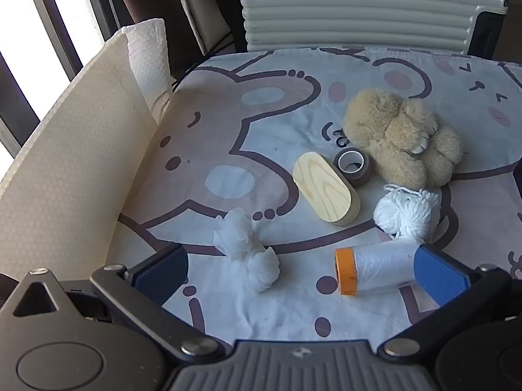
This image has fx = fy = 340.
Input: Which side should I shove the white yarn ball from, right or left, so it slides out of the frame across the more distant side edge?
Output: right
Input: Suppose the image is mirrored so that its left and right trade places. Is the white yarn ball then on the right or left side?
Output: left
